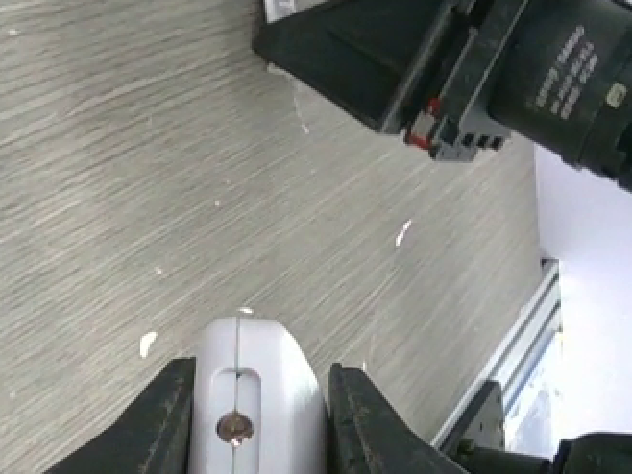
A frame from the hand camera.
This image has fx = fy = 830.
Q: pixel (454, 263) or pixel (463, 79) nearer to camera
A: It's pixel (463, 79).
Q: pixel (196, 177) or pixel (6, 58) nearer to camera
A: It's pixel (6, 58).
Q: pixel (298, 261) or pixel (106, 235) nearer to camera
A: It's pixel (106, 235).
Q: Estimate depth: pixel (498, 292). (in m)
A: 0.673 meters or so.
